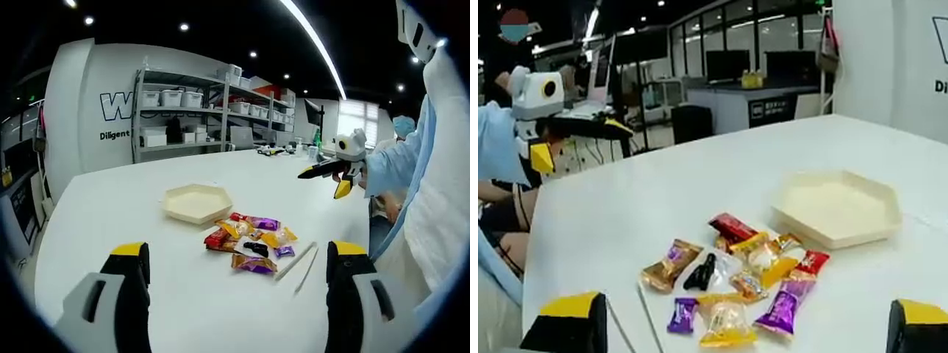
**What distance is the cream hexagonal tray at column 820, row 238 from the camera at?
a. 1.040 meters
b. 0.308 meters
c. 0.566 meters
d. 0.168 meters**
b

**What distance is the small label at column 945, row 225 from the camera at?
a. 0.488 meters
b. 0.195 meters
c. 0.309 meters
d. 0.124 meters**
c

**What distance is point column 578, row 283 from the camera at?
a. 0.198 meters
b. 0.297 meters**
b

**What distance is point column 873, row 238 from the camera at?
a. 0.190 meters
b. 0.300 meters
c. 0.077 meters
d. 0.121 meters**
b

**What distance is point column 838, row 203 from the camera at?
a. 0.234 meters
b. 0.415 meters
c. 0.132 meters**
b

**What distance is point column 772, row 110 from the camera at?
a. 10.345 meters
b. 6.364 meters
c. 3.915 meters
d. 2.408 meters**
d

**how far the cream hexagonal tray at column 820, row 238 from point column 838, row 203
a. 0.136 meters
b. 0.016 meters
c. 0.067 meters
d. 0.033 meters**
a

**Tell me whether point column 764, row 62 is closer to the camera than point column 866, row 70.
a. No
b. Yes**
a

